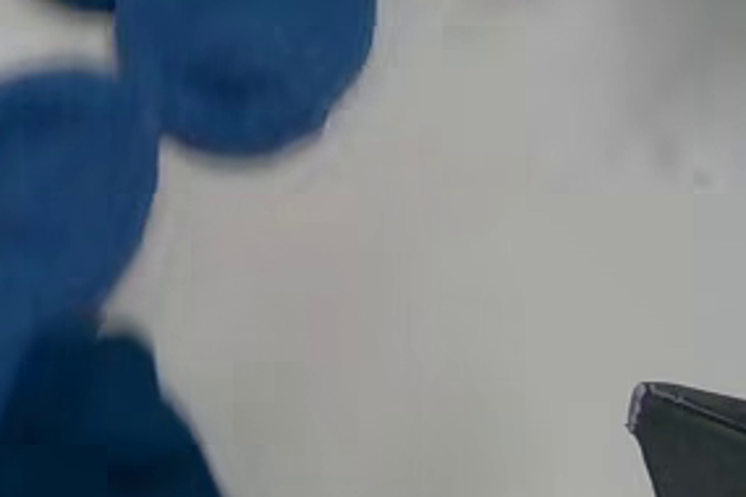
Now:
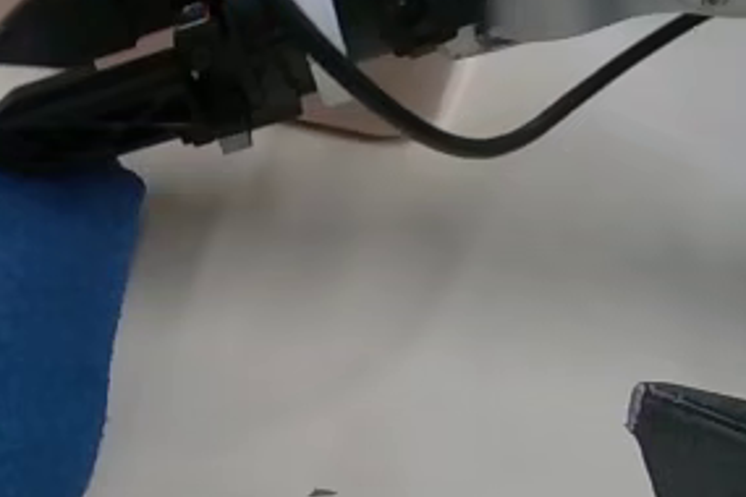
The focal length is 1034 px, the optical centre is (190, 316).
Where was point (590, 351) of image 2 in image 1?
out of view
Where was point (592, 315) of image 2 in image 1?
out of view
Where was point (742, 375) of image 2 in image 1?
out of view
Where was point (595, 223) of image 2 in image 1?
out of view
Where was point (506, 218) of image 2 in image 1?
out of view
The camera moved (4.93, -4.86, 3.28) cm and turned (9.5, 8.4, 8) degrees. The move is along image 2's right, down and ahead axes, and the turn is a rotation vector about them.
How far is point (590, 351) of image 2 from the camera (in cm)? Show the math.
Same point in image 1: out of view, so can't triangulate
Depth ~ 32.8 cm
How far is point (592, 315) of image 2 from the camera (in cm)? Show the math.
Same point in image 1: out of view, so can't triangulate
Depth ~ 34.2 cm
